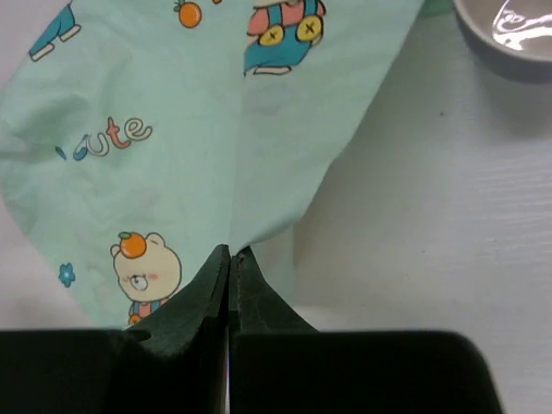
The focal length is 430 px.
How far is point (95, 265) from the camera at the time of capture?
0.424 meters

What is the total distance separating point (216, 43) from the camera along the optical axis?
13.27 inches

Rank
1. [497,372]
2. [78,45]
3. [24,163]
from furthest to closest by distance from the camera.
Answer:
[24,163] → [78,45] → [497,372]

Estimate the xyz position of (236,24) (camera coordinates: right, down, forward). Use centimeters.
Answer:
(-3.0, -14.0, 32.6)

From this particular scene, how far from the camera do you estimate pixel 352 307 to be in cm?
31.3

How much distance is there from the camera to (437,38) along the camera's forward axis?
273mm

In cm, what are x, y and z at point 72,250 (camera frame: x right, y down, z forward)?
(-21.3, 4.5, 43.8)

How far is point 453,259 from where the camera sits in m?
0.280

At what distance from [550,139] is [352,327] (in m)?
0.172

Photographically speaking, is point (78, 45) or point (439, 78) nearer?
point (439, 78)

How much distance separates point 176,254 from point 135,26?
0.203 meters

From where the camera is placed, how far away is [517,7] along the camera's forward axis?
0.830 feet

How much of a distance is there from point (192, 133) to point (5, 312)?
36.1cm

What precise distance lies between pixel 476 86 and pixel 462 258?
10.6 centimetres

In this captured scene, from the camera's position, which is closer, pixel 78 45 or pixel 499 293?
pixel 499 293

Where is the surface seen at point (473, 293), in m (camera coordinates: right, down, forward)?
(0.123, 0.054, 0.277)

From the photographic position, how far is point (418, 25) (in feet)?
0.912

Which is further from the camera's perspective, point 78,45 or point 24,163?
point 24,163

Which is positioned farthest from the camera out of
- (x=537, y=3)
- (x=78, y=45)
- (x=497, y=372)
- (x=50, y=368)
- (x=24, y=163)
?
(x=24, y=163)

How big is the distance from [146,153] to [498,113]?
27.6 centimetres

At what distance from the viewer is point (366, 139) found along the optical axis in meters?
0.298

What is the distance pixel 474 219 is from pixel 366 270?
0.077m

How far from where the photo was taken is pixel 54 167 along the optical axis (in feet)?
1.423
